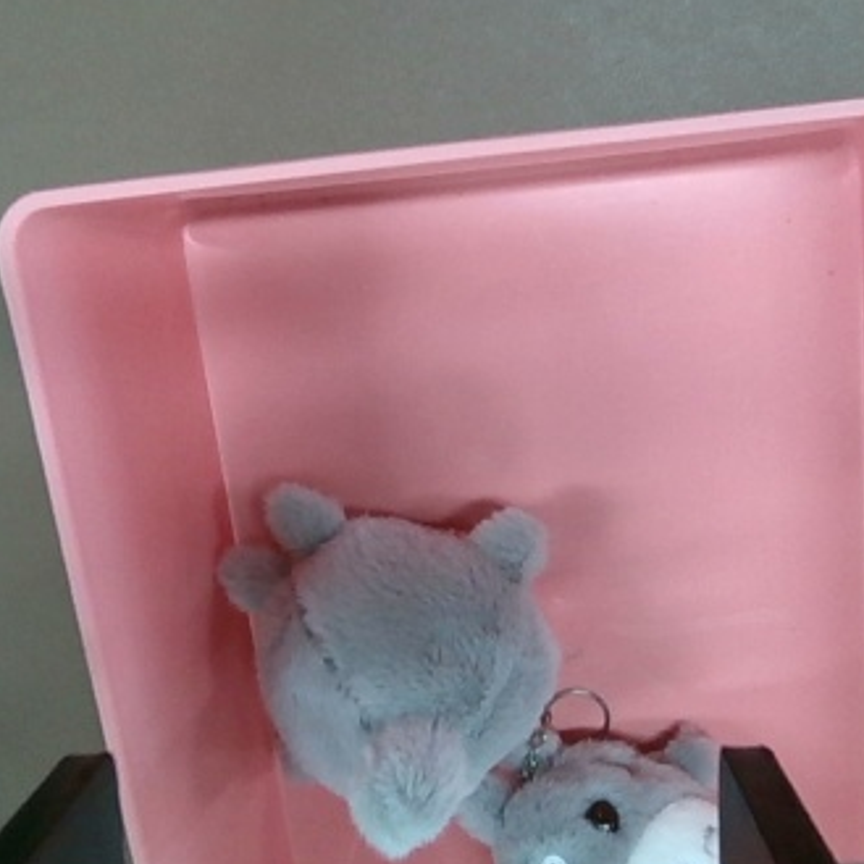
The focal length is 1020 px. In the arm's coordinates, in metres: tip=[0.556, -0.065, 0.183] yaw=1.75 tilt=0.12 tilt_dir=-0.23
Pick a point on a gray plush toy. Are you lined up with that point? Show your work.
Gray plush toy: pixel (403, 636)
Where the gripper would land: (475, 450)
Offset right in the image ≈ -0.018 m
Offset up in the image ≈ -0.036 m
Image right, in the arm's axes = (cos(yaw), sin(yaw)) = (cos(1.75), sin(1.75)) = (-0.178, 0.984)
Image up, in the arm's axes = (-sin(yaw), cos(yaw)) = (-0.984, -0.178)
Move = offset right × image right + offset up × image up = -0.018 × (-0.178, 0.984) + (-0.036) × (-0.984, -0.178) = (0.039, -0.011) m
Goal = tip + move = (0.556, -0.065) + (0.039, -0.011) = (0.595, -0.076) m
Length of the move = √(0.039² + (-0.011)²) = 0.041 m
Lined up (within 0.02 m)? 0.041 ≥ 0.02, so no
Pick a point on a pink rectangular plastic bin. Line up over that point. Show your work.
Pink rectangular plastic bin: pixel (739, 342)
Where the gripper would land: (475, 450)
Offset right in the image ≈ 0.087 m
Offset up in the image ≈ 0.037 m
Image right, in the arm's axes = (cos(yaw), sin(yaw)) = (cos(1.75), sin(1.75)) = (-0.178, 0.984)
Image up, in the arm's axes = (-sin(yaw), cos(yaw)) = (-0.984, -0.178)
Move = offset right × image right + offset up × image up = 0.087 × (-0.178, 0.984) + 0.037 × (-0.984, -0.178) = (-0.052, 0.079) m
Goal = tip + move = (0.556, -0.065) + (-0.052, 0.079) = (0.504, 0.014) m
Length of the move = √((-0.052)² + 0.079²) = 0.095 m
Lined up before the move (within 0.02 m)? 0.095 ≥ 0.02, so no
